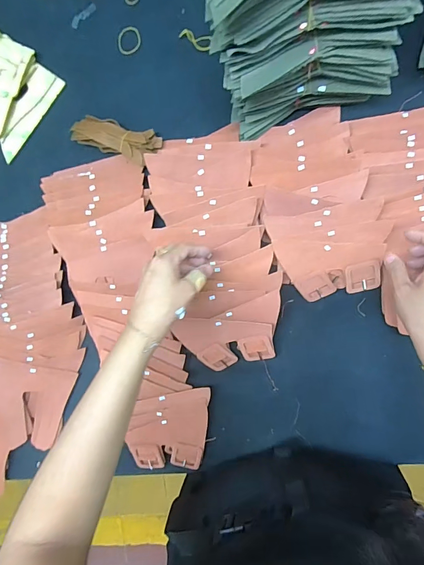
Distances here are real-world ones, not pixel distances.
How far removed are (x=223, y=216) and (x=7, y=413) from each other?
1.535 ft

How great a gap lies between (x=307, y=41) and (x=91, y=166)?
14.40 inches

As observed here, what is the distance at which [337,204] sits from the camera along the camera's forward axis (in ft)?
1.53

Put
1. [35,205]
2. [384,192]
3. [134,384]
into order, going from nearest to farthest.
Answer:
1. [134,384]
2. [384,192]
3. [35,205]

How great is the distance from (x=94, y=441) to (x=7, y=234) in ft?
1.41

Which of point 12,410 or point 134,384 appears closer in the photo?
point 134,384

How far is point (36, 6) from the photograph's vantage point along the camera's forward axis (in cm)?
58.1

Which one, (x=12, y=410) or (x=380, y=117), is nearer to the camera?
(x=380, y=117)

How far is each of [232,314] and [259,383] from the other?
0.430ft

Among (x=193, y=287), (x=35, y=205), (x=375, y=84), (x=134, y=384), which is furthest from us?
(x=35, y=205)

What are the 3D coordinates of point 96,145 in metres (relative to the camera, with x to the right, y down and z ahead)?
(-0.183, -0.217, 0.554)

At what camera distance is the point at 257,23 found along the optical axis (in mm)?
336

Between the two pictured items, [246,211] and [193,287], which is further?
[246,211]

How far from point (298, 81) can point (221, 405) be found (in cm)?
47.3

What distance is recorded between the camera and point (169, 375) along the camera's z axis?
53.6cm

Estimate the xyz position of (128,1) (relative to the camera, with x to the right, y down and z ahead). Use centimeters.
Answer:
(-13.3, -45.1, 56.0)

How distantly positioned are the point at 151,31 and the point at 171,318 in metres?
0.47

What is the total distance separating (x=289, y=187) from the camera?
0.47 metres

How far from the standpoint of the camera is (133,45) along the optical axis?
56.3 cm

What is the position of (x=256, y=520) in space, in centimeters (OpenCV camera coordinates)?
(4.6, 25.1, 36.9)

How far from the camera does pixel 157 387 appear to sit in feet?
1.73

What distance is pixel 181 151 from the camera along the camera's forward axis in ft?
1.71

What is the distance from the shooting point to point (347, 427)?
513 millimetres
